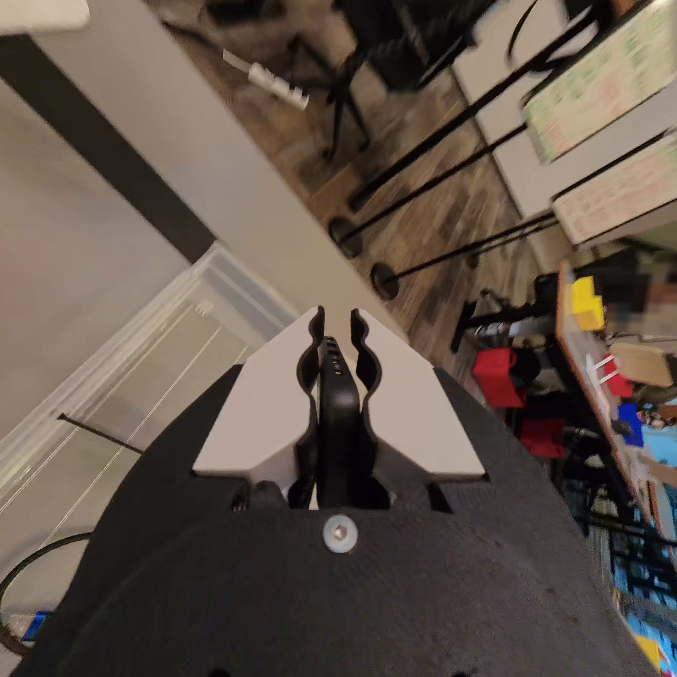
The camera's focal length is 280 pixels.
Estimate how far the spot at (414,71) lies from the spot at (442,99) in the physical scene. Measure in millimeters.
Approximately 2130 mm.
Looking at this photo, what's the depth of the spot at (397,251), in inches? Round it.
The camera is 77 in from the spot at (397,251).
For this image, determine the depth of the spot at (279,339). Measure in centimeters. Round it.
About 11 cm from the camera.
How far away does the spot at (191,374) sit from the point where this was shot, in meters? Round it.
The camera is 0.28 m from the spot at (191,374).
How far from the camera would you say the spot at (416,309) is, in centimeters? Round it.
About 198 cm.
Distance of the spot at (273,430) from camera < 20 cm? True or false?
true
